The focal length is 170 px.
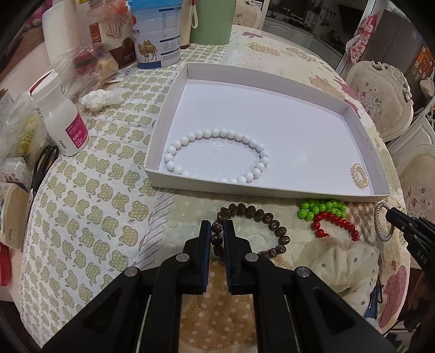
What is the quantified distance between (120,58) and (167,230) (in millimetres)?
381

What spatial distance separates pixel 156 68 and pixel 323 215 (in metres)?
0.377

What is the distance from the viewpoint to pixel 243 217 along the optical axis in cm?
15.4

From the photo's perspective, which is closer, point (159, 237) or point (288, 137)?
point (159, 237)

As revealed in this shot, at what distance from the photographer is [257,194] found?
0.151m

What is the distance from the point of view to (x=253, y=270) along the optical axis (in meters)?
0.073

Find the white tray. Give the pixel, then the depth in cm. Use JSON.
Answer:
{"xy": [174, 105], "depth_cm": 19.8}

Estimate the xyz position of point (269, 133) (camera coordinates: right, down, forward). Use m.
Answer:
(0.066, -0.064, 0.203)

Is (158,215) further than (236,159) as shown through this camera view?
No

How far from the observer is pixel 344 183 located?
0.186m

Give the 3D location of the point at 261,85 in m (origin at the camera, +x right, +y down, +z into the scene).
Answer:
(0.076, -0.168, 0.249)

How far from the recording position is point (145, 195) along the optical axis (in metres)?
0.152

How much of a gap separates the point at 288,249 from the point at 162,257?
0.387 feet

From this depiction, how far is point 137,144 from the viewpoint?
0.177m

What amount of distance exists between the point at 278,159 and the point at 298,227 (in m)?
0.080

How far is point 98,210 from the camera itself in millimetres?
138

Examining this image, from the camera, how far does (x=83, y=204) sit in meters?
0.136

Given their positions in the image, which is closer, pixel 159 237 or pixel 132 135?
pixel 159 237

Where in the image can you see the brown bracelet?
[253,231]
